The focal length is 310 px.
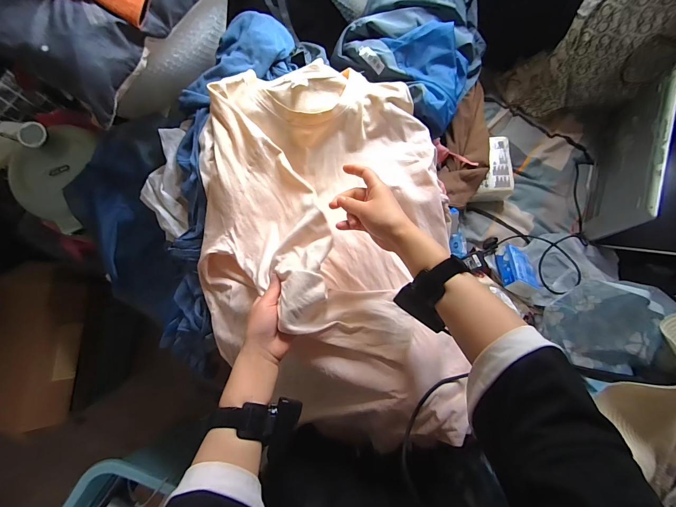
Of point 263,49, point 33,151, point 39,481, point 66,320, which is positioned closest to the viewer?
point 263,49

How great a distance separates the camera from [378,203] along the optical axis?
1.270 ft

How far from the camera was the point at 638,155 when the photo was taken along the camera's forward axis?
608 mm

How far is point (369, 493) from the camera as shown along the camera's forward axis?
42.9cm

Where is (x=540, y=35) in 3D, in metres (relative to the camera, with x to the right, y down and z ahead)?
(0.437, -0.471, 0.664)

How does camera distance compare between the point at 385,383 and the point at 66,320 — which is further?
the point at 66,320

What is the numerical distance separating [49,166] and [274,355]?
617mm

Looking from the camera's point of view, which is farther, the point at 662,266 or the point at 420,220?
the point at 662,266

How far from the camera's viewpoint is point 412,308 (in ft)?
1.282

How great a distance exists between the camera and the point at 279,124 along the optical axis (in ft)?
1.632

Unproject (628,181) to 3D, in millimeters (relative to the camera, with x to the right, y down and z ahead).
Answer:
(583, -144, 617)

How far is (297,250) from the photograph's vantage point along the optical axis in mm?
444

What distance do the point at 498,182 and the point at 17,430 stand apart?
126.2 centimetres

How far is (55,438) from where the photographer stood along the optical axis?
1010mm

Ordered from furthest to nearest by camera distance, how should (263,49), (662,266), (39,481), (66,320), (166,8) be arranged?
(39,481) → (66,320) → (662,266) → (263,49) → (166,8)

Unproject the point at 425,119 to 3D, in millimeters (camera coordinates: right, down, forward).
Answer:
(154, -235, 540)

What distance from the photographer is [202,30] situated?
47.7cm

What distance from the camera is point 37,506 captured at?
41.85 inches

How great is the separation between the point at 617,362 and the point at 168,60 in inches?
30.63

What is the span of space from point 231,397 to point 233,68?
48.8 cm

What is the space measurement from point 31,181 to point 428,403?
2.693 feet

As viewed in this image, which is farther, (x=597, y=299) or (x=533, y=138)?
(x=533, y=138)

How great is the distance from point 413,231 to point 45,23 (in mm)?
496
